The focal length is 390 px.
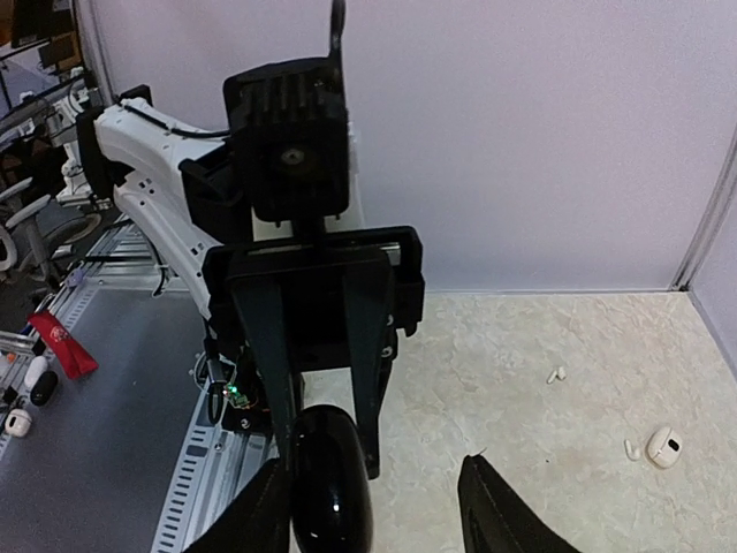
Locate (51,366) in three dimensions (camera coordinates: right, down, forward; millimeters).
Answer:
(-562, 162, 521)

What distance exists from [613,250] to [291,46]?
61.2 cm

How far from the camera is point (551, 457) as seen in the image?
0.402 m

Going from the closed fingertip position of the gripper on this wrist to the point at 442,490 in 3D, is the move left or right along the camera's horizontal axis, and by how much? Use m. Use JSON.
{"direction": "right", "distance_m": 0.080}

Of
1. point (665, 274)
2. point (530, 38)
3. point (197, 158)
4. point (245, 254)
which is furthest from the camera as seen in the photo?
point (665, 274)

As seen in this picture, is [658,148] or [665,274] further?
[665,274]

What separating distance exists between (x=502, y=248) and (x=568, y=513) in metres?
0.416

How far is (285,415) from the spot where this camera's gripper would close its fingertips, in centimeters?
4.5

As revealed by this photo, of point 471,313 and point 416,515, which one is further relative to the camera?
point 471,313

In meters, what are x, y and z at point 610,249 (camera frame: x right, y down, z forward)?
(0.426, -0.045, 0.606)

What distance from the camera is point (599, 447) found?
40.0 cm

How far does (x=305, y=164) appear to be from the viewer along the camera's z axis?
0.120 meters

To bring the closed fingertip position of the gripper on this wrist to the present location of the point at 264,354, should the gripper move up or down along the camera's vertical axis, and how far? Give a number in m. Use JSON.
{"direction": "up", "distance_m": 0.024}

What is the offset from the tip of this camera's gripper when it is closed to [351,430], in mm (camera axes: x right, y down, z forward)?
(-6, -9, 11)

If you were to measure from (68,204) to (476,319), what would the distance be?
1248 mm

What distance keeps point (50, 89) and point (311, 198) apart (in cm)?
74.8

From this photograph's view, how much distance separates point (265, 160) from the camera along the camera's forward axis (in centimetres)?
11.6

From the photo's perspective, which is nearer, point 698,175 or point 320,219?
point 320,219

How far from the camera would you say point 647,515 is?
0.320 m

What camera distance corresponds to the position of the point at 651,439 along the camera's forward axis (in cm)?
39.3

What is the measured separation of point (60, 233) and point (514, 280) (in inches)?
81.37

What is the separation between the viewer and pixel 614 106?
447 mm

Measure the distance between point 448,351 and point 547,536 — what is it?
19.36 inches

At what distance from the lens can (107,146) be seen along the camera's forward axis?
0.331m

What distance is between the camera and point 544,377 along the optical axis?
49.2 centimetres

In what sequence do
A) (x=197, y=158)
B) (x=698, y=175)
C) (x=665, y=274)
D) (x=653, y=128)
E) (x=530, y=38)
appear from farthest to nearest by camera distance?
(x=665, y=274)
(x=698, y=175)
(x=653, y=128)
(x=530, y=38)
(x=197, y=158)

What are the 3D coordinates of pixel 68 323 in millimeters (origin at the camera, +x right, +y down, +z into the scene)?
(-585, 93, 603)
